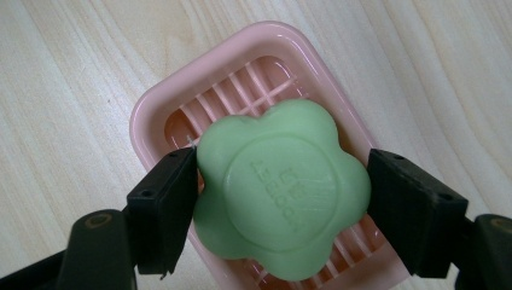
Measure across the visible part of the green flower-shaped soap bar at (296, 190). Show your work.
Physical span ≈ 4.8 cm
Opposite edges: (205, 184), (368, 195)
Apparent span = √((368 − 205)² + (195 − 184)²) = 163 px
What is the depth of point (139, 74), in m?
0.140
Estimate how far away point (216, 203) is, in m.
0.090
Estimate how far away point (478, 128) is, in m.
0.136
